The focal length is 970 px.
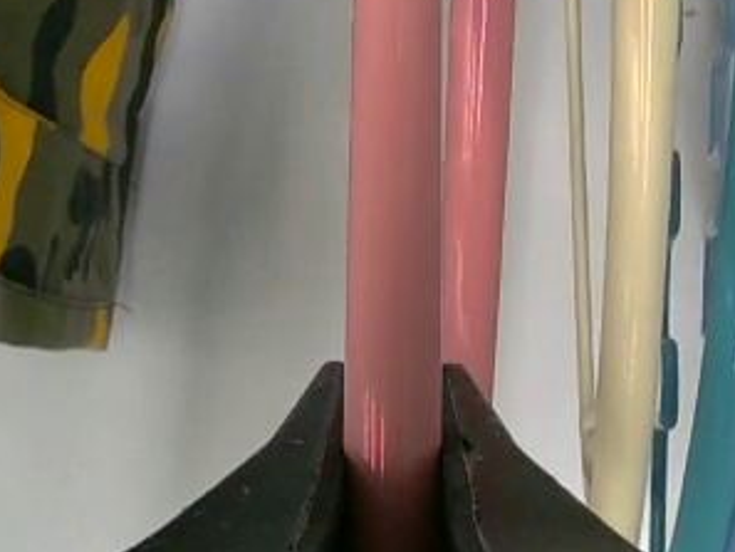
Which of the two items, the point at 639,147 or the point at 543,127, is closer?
the point at 639,147

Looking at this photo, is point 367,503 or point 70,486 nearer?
point 367,503

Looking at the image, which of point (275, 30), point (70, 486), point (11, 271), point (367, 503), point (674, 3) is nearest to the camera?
point (367, 503)

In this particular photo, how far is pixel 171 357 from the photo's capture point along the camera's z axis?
58.8cm

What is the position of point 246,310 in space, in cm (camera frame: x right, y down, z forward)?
(-7.2, 2.0, 58.9)

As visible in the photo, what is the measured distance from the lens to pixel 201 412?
579mm

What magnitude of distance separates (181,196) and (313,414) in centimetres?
50.8

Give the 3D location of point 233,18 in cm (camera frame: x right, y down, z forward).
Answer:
(-8.6, -16.7, 63.1)

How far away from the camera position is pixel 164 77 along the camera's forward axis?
626mm

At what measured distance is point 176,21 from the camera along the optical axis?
634 mm

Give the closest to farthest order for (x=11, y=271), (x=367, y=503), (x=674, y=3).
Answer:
(x=367, y=503) → (x=674, y=3) → (x=11, y=271)

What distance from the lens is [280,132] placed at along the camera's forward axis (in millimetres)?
611

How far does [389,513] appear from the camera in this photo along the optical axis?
10.6cm

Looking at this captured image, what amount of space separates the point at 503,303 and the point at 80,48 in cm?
27.6

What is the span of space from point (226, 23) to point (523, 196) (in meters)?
0.224

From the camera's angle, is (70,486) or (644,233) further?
(70,486)

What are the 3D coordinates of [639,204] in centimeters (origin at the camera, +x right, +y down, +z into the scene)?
(5.0, -1.3, 17.5)

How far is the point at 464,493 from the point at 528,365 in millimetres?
481

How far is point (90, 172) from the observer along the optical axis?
44.7 cm

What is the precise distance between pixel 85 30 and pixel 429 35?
0.347 m

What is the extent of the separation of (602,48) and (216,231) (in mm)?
267

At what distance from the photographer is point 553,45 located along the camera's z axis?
605mm

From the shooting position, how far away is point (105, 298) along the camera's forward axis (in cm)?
47.4
